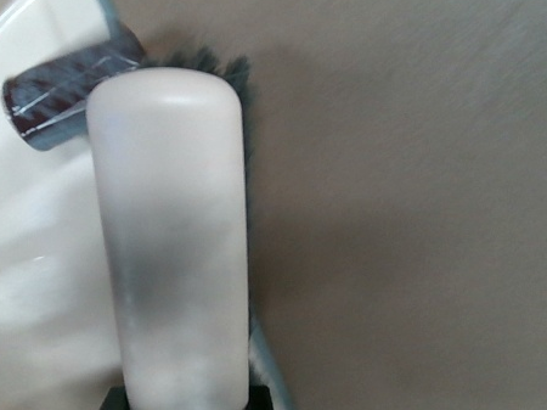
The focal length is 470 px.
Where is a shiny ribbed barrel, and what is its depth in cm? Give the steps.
Position in the image: (65, 91)
Endpoints: (12, 123), (145, 55)
Size in pixels = √((145 - 12)² + (123 - 55)²) = 149 px
Actual size ≈ 6.0 cm
Depth = focal length × actual size / size in pixels = 470 × 6.0 / 149 = 18.9 cm
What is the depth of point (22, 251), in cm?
23.1
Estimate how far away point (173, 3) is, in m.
0.174
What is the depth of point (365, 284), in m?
0.172
